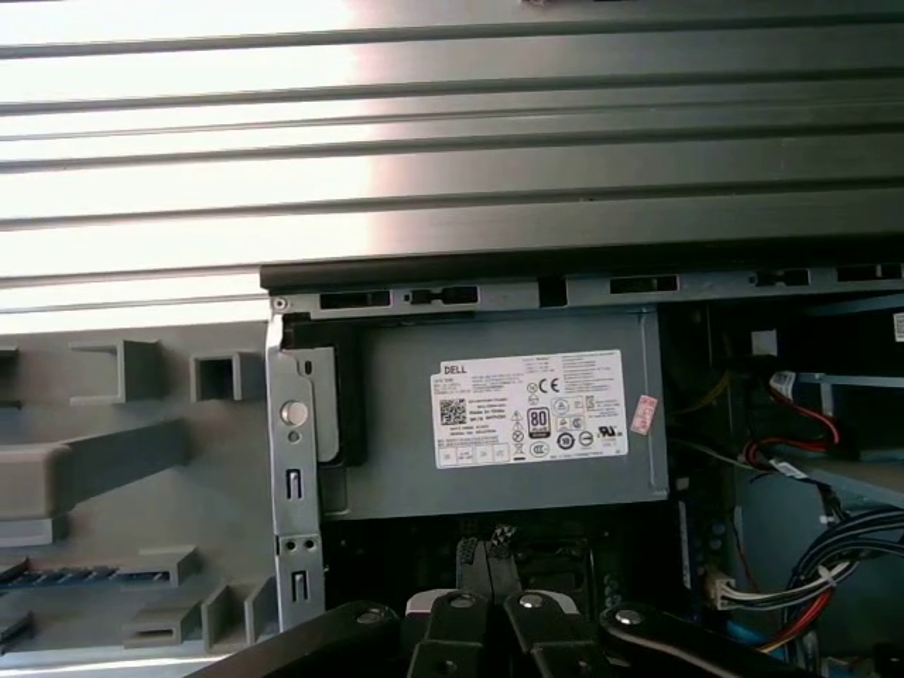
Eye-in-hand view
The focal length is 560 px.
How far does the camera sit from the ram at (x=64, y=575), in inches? 14.1 inches.
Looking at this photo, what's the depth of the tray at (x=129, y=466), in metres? 0.304 metres.
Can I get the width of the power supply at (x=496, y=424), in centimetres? 7.8 centimetres.
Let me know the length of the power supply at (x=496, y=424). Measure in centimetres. 11.0 centimetres.
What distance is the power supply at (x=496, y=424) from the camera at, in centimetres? 22.4 centimetres.
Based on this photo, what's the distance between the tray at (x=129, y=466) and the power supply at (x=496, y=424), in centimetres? 21.3 centimetres.
